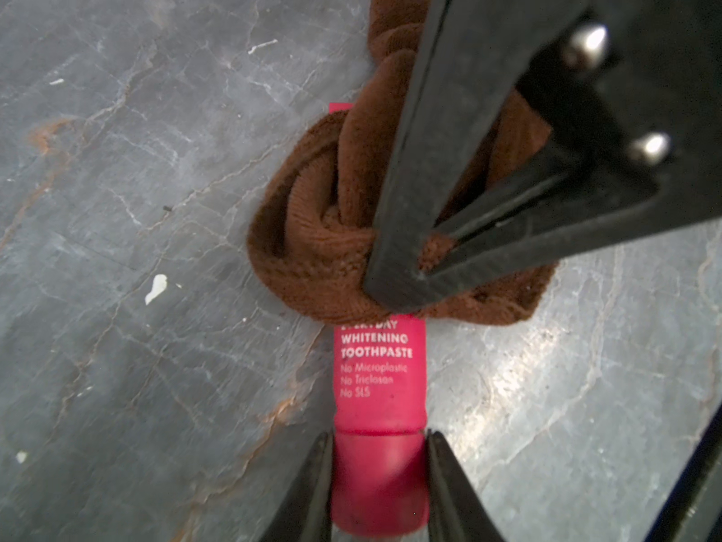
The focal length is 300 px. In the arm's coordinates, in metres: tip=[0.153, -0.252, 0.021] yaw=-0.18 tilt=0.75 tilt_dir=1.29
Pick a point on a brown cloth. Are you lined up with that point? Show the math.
Brown cloth: at (310, 232)
Spot straight below the gripper: (374, 433)
Offset right in the picture: about -0.021 m
Offset up in the picture: about 0.056 m
Picture right, in the arm's axes = (cos(yaw), sin(yaw)) = (cos(-0.18), sin(-0.18)) = (0.984, -0.179)
Picture up, in the arm's axes = (-sin(yaw), cos(yaw)) = (0.179, 0.984)
Move = offset right * picture right + offset up * picture up = -0.021 * (0.984, -0.179) + 0.056 * (0.179, 0.984) = (-0.011, 0.059) m
Goal = tip + move = (0.153, -0.252) + (-0.011, 0.059) = (0.142, -0.193) m
Length of the move = sqrt((-0.011)^2 + 0.059^2) = 0.060 m
Lined up (within 0.02 m)? 0.060 >= 0.02, so no
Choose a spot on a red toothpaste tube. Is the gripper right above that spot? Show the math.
Red toothpaste tube: at (379, 501)
Spot straight below the gripper: (374, 433)
Offset right in the picture: about -0.002 m
Offset up in the picture: about -0.008 m
Picture right, in the arm's axes = (cos(yaw), sin(yaw)) = (cos(-0.18), sin(-0.18)) = (0.984, -0.179)
Picture up, in the arm's axes = (-sin(yaw), cos(yaw)) = (0.179, 0.984)
Move = offset right * picture right + offset up * picture up = -0.002 * (0.984, -0.179) + (-0.008) * (0.179, 0.984) = (-0.003, -0.008) m
Goal = tip + move = (0.153, -0.252) + (-0.003, -0.008) = (0.150, -0.260) m
Length of the move = sqrt((-0.003)^2 + (-0.008)^2) = 0.009 m
Lined up (within 0.02 m)? 0.009 < 0.02, so yes
